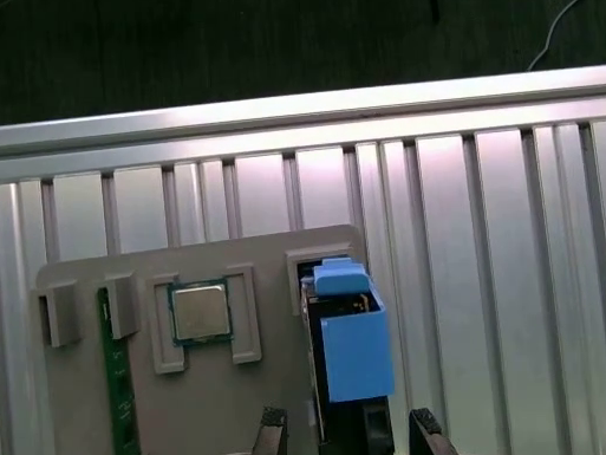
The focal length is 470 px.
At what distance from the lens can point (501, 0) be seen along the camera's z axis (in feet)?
3.70

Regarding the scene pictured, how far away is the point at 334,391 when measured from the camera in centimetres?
14.3

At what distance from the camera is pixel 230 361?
0.29 metres

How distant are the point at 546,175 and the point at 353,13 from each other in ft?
3.12

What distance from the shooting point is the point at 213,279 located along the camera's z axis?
28.9 cm

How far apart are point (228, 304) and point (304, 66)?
932 mm

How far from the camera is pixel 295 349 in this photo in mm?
294

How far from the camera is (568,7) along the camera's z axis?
44.52 inches

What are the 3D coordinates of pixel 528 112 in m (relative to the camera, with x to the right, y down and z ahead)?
(0.151, -0.076, 0.304)

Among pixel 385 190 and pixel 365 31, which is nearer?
pixel 385 190

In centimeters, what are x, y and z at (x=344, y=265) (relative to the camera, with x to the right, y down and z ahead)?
(1.3, 1.2, 15.0)

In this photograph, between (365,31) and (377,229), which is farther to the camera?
(365,31)

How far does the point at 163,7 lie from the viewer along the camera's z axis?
112.4 cm

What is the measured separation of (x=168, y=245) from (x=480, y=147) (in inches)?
8.41

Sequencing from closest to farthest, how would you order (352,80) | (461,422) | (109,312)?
(109,312), (461,422), (352,80)

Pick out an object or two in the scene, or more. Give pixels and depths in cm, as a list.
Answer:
- green memory stick (119, 385): 28.1 cm
- disk (351, 344): 14.4 cm
- small square chip (199, 312): 28.3 cm

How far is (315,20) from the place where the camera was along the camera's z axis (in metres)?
1.12

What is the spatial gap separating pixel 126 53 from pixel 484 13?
34.42 inches
